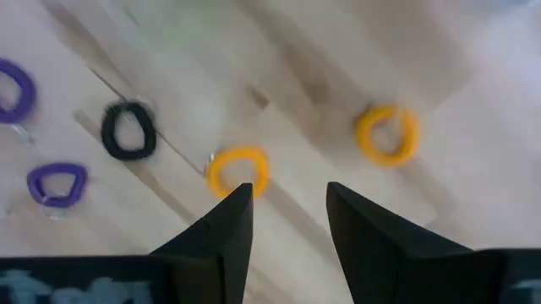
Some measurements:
### Confirm or deny: the purple keychain @ <61, 202> is wider than 7cm.
no

### Camera distance of the black keychain @ <128, 155>? Report lengths in centimetres.
about 23.5cm

### Give me the range from the camera to the purple keychain @ <61, 202>. Report lengths in centimetres.
about 25.3cm

